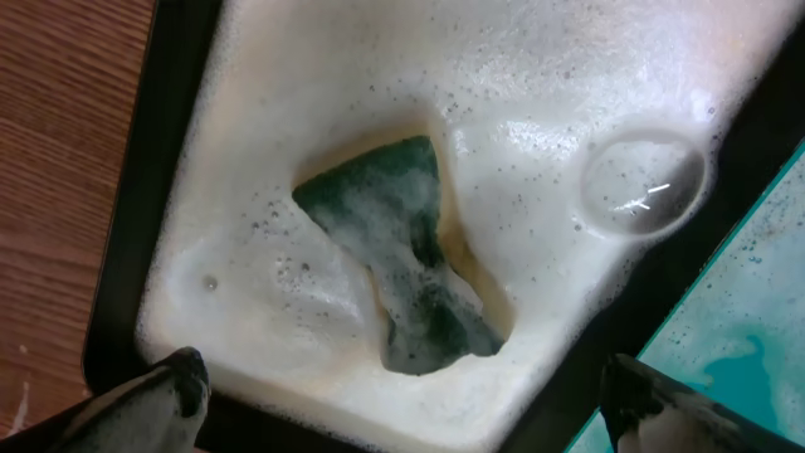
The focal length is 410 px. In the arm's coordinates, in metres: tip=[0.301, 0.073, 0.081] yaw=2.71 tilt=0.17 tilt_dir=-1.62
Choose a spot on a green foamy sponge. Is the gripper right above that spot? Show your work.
Green foamy sponge: pixel (403, 263)
Where the gripper would land: (412, 273)
Error right in the picture ≈ -0.003 m
Error up in the picture ≈ 0.003 m
Picture right, in the arm's axes = (cos(yaw), sin(yaw)) = (cos(2.71), sin(2.71)) = (-0.908, 0.418)
Picture up, in the arm's axes = (-sin(yaw), cos(yaw)) = (-0.418, -0.908)
Move = error right × picture right + error up × picture up = -0.003 × (-0.908, 0.418) + 0.003 × (-0.418, -0.908) = (0.001, -0.004) m
New position = tip + move = (0.301, 0.073) + (0.001, -0.004) = (0.302, 0.069) m
Length of the move = √(0.001² + (-0.004)²) = 0.004 m
Lined up (within 0.02 m)? 0.004 < 0.02, so yes
